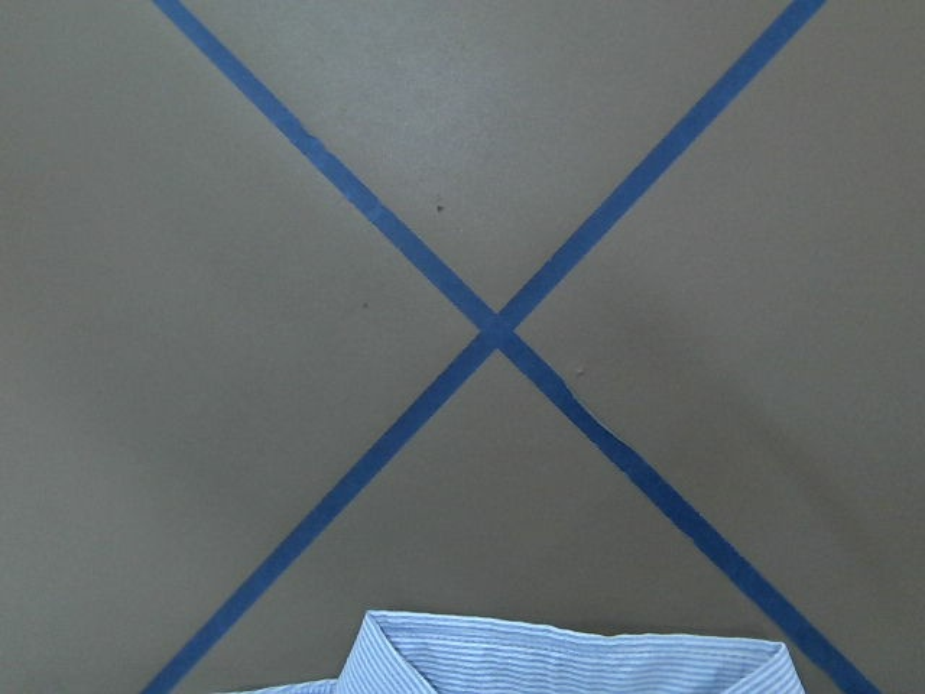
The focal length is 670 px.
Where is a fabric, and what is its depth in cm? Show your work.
Position in the image: (406, 651)
Opposite edges: (351, 652), (786, 652)
Size in pixels = 786 - 351 = 435 px
True size ≈ 17.0 cm
Depth = focal length * true size / size in pixels = 670 * 17.0 / 435 = 26.2 cm
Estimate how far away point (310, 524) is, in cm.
29.8
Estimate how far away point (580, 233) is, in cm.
28.2
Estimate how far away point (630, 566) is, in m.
0.266
